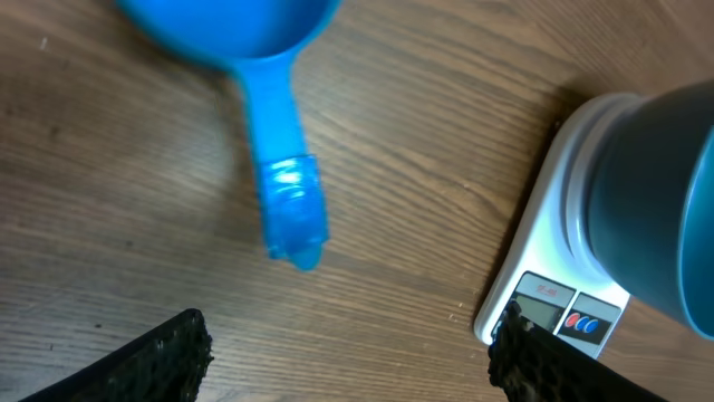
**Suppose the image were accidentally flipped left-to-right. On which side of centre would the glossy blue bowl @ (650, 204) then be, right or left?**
Left

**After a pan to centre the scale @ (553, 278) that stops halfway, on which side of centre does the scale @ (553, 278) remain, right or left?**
Right

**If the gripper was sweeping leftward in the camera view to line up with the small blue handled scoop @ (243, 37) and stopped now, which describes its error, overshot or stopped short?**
Stopped short

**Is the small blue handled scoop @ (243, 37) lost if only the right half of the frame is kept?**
Yes

